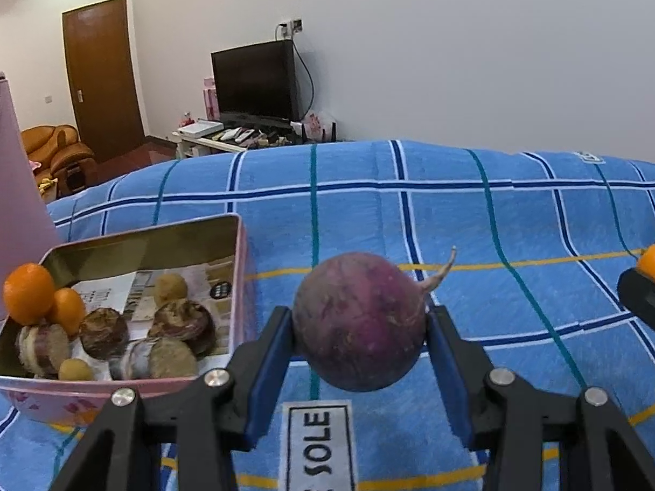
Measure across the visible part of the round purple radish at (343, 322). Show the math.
Physical span ≈ 4.5 cm
Edge pixels: (293, 324), (426, 320)
Span in pixels = √((426 − 293)² + (324 − 320)²) = 133 px
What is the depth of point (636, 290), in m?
0.108
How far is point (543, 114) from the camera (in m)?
1.023
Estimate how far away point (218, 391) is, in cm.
6.8
